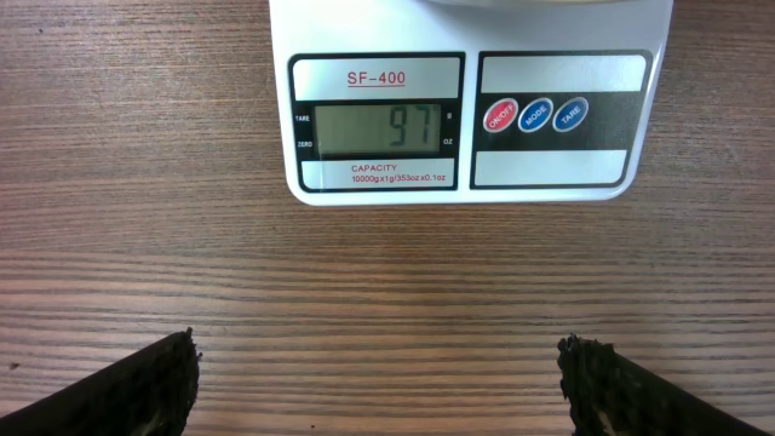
the display at pixel (x=383, y=128) to the scale at pixel (x=455, y=103) straight line	3.1cm
the display at pixel (x=383, y=128) width (real)	1.9cm
the display at pixel (x=383, y=128) longest visible dimension	5.0cm
